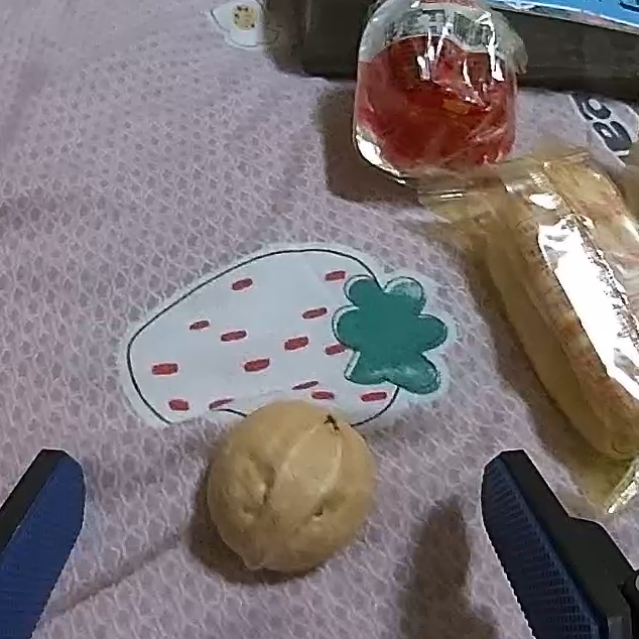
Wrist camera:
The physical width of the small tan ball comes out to 3.3 centimetres.
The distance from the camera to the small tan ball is 11.2 centimetres.
